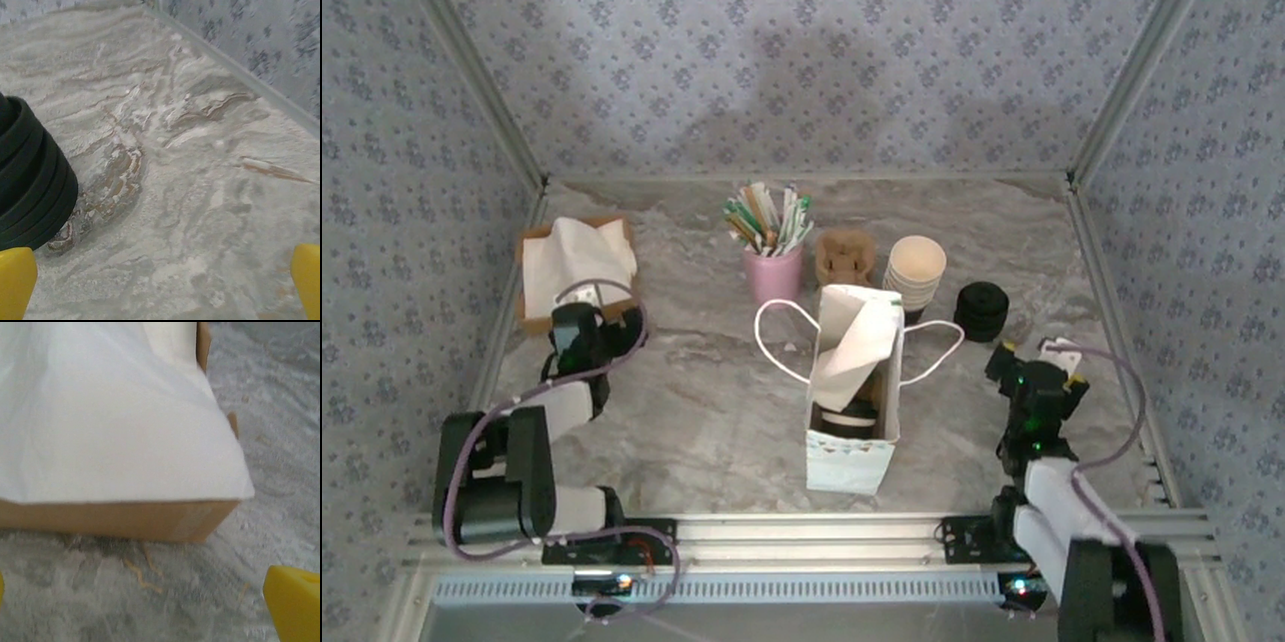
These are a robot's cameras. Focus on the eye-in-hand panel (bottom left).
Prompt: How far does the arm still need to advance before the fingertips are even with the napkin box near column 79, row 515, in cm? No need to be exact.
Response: 4

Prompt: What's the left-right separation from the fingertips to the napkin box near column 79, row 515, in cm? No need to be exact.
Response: 3 to the left

